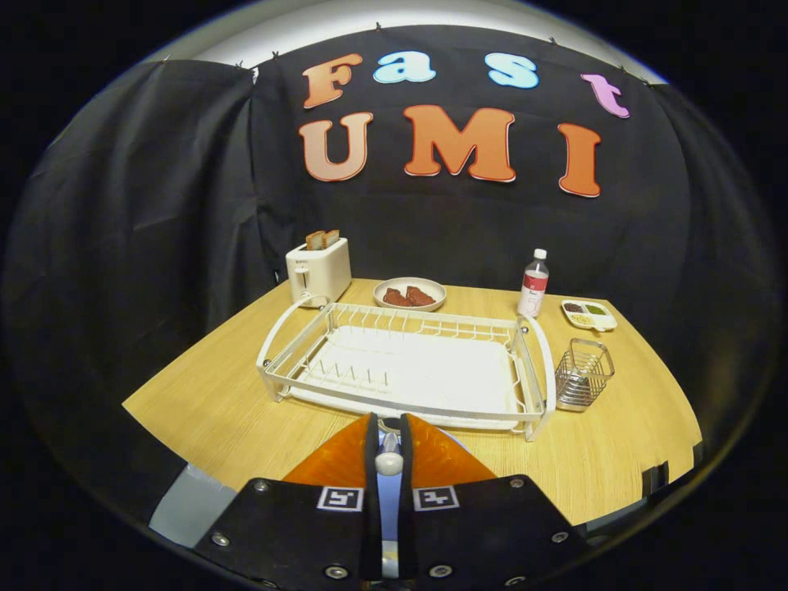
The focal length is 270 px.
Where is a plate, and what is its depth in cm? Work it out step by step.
Location: (428, 286)
Opposite edges: (373, 291), (445, 296)
Size in pixels = √((445 - 373)² + (296 - 291)²) = 72 px
True size ≈ 19.9 cm
Distance from the camera = focal length · true size / size in pixels = 270 · 19.9 / 72 = 74.6 cm
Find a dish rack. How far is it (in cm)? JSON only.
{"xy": [388, 362], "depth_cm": 46.4}
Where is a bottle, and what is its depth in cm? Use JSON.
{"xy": [533, 284], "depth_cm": 55.8}
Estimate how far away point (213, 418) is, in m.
0.311
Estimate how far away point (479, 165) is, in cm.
68.5
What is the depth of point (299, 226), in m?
0.965
